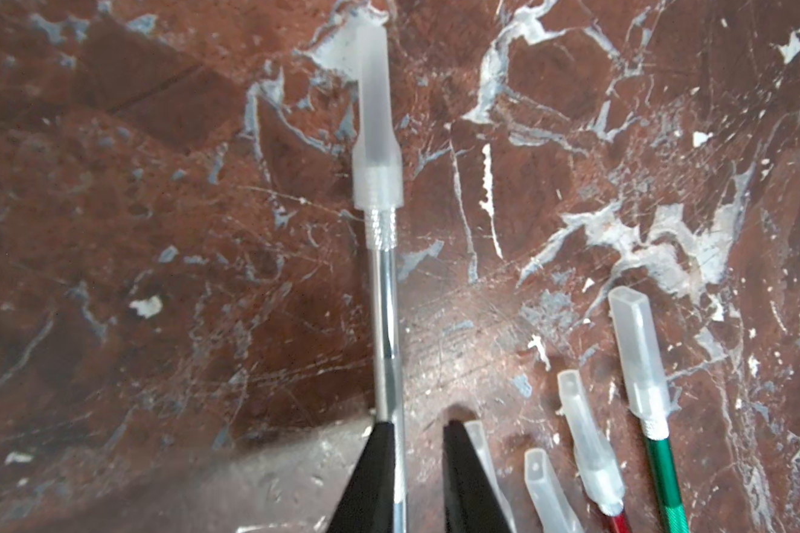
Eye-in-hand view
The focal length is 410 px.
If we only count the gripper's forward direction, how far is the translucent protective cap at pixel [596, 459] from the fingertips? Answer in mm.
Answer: Approx. 17 mm.
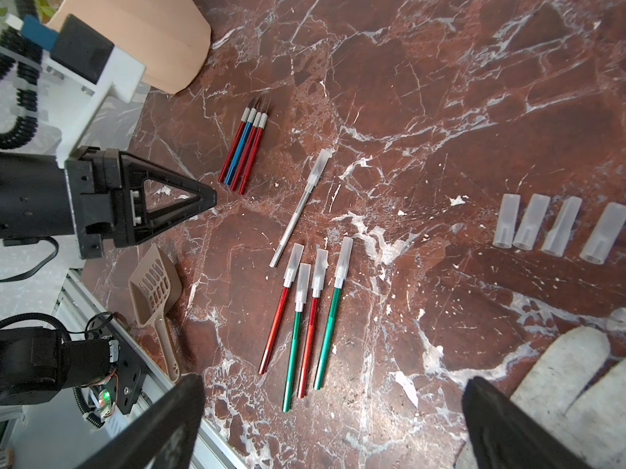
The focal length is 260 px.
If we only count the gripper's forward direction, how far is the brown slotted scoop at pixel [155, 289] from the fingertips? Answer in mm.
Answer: Approx. 282 mm.
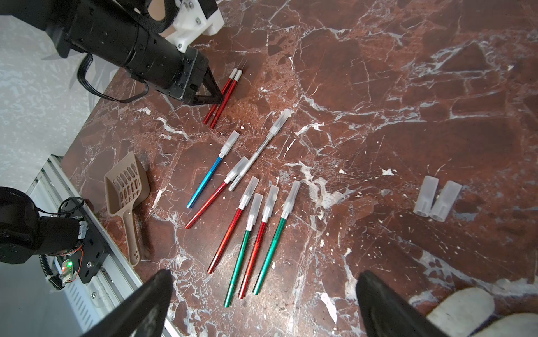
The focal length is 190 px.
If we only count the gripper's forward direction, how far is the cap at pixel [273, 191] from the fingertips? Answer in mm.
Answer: Approx. 158 mm.
